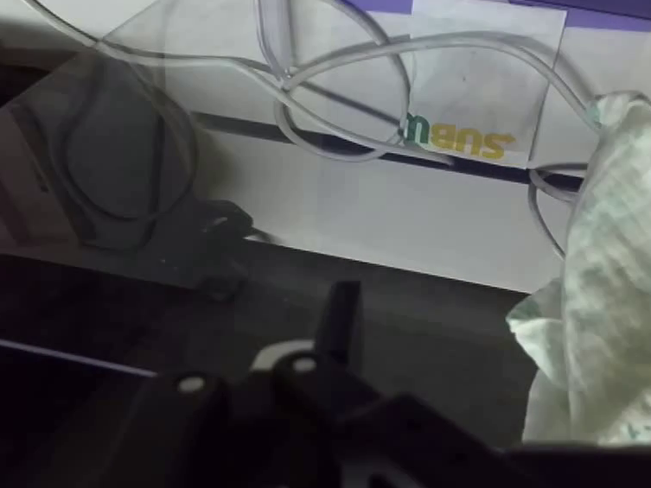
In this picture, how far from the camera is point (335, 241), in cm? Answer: Point (335, 241) sits 73.8 cm from the camera.
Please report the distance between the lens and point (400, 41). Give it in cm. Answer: In camera coordinates, point (400, 41) has a depth of 54.7 cm.
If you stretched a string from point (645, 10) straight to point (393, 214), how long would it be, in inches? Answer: In the real scene, point (645, 10) and point (393, 214) are separated by 12.6 in, point to point.
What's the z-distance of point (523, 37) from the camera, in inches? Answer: Point (523, 37) has a depth from the camera of 20.0 in.
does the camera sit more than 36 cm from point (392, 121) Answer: Yes.
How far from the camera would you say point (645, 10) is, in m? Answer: Relative to the camera, point (645, 10) sits at a depth of 0.462 m.
